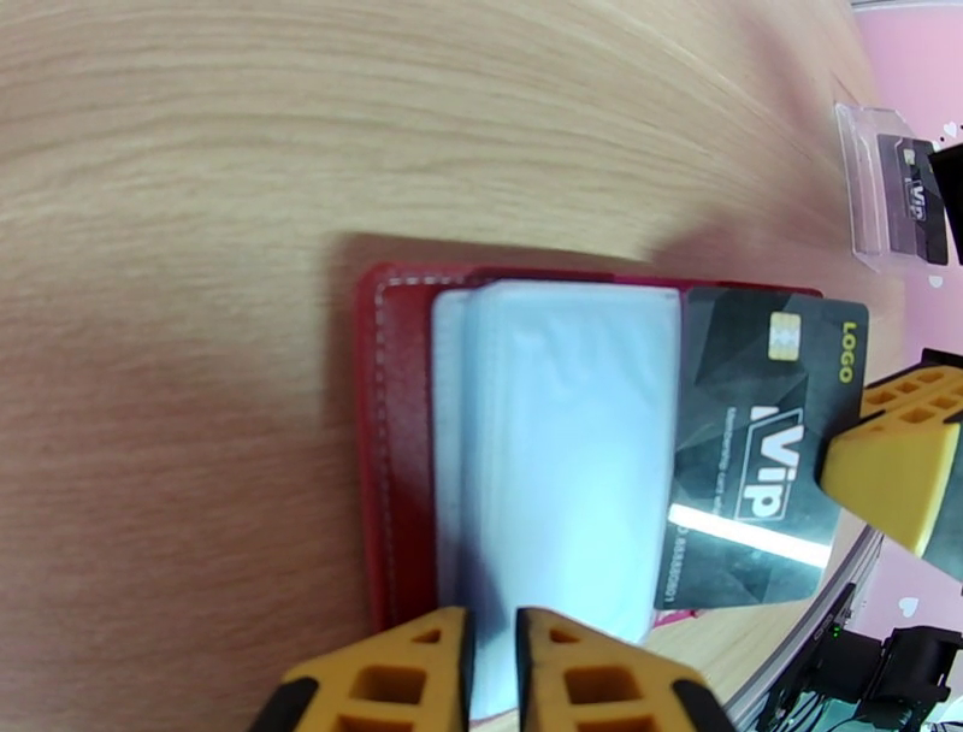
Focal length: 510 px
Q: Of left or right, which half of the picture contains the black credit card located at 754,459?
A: Right.
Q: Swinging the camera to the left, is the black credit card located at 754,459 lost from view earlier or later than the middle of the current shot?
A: Earlier.
